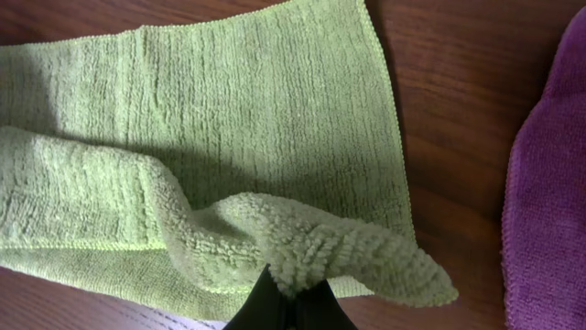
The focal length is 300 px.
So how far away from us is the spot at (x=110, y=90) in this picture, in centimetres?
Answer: 18.9 cm.
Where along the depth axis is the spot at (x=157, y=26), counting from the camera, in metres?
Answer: 0.199 m.
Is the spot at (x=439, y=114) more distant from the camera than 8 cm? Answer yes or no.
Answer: Yes.
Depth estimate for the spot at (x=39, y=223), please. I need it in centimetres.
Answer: 17.0 cm.
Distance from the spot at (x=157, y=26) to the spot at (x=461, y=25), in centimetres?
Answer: 19.1 cm.
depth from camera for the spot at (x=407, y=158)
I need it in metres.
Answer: 0.162 m.
